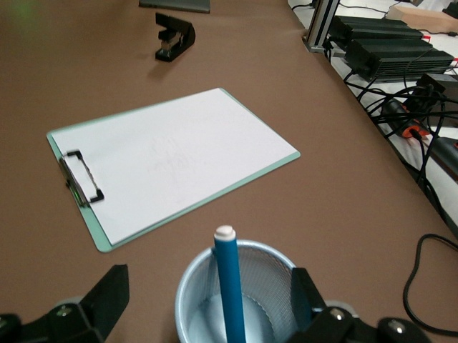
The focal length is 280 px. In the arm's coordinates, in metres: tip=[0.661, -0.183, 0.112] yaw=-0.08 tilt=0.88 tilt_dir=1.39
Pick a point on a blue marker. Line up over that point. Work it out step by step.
Blue marker: at (230, 292)
Going straight down, the gripper lands at: (203, 325)
Error right in the picture ≈ 0.015 m
Error up in the picture ≈ 0.001 m
Picture right, in the arm's axes = (cos(yaw), sin(yaw)) = (cos(-0.08), sin(-0.08)) = (0.997, -0.080)
Picture up, in the arm's axes = (-sin(yaw), cos(yaw)) = (0.080, 0.997)
Move = error right × picture right + error up × picture up = 0.015 × (0.997, -0.080) + 0.001 × (0.080, 0.997) = (0.015, 0.000) m
Target = tip + move = (0.661, -0.183) + (0.015, 0.000) = (0.676, -0.183) m
Distance to move = √(0.015² + 0.000²) = 0.015 m
Lined up already (within 0.02 m)? 0.015 < 0.02, so yes
